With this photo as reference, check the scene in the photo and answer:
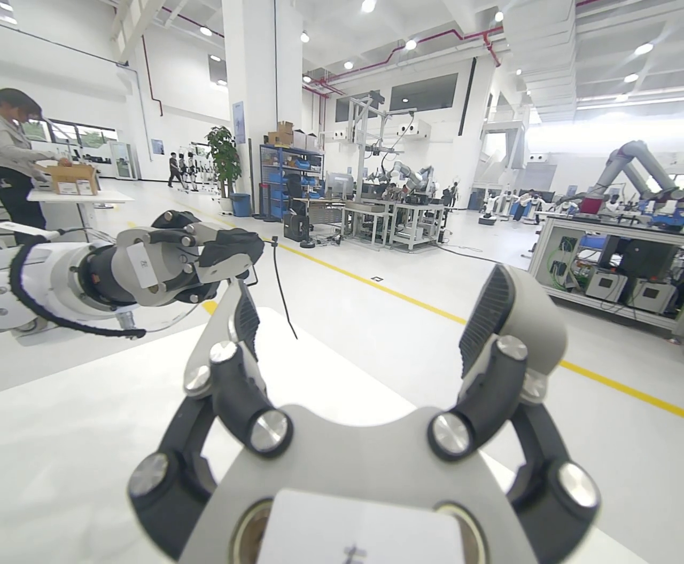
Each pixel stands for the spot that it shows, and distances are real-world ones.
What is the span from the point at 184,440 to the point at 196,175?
25.097 feet

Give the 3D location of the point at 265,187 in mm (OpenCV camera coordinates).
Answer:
(-2035, -1605, 4959)

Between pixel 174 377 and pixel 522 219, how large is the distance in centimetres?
801.6

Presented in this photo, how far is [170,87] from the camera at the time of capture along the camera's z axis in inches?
225.72

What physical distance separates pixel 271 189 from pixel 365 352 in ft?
14.40

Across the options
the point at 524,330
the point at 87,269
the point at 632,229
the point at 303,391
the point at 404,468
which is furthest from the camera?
the point at 632,229

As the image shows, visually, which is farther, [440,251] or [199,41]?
[199,41]

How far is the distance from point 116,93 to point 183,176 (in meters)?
1.94

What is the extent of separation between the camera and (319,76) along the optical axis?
6.85 meters

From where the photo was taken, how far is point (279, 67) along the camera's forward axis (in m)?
4.47

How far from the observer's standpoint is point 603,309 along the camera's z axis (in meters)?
2.33

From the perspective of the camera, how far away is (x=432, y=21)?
4552 mm

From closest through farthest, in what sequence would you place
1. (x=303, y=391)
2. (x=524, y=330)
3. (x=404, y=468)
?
(x=404, y=468) < (x=524, y=330) < (x=303, y=391)

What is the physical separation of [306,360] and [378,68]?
8418 millimetres

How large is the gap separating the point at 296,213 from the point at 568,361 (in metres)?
4.04

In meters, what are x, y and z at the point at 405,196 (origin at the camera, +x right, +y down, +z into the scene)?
(0.760, -1.180, 4.184)

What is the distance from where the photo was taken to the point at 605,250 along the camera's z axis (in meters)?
2.63

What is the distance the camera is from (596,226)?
2.38m

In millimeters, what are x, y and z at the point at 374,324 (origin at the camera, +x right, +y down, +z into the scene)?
(99, 513, 2021)

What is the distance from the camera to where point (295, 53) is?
4572mm

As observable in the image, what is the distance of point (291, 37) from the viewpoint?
4441 mm

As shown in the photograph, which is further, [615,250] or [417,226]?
[417,226]

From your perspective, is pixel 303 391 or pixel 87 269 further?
pixel 303 391
